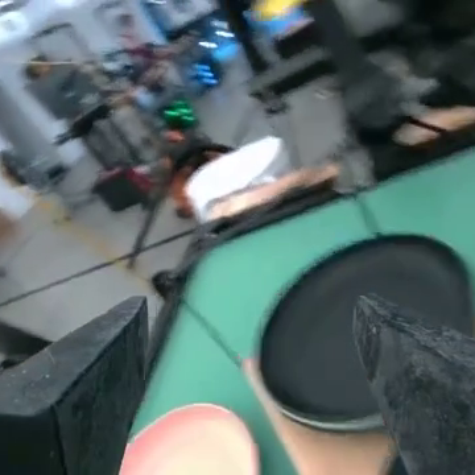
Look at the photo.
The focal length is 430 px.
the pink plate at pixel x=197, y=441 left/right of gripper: left
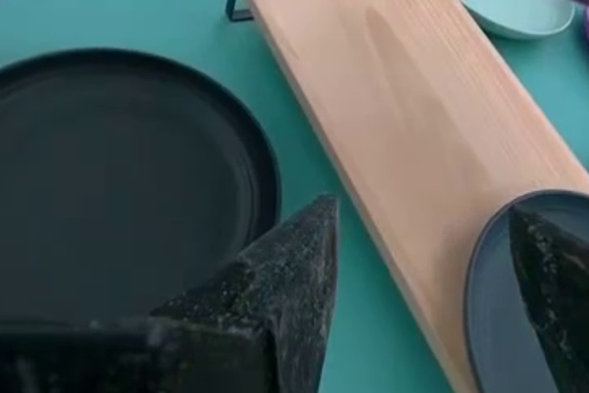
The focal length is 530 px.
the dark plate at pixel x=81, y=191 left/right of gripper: left
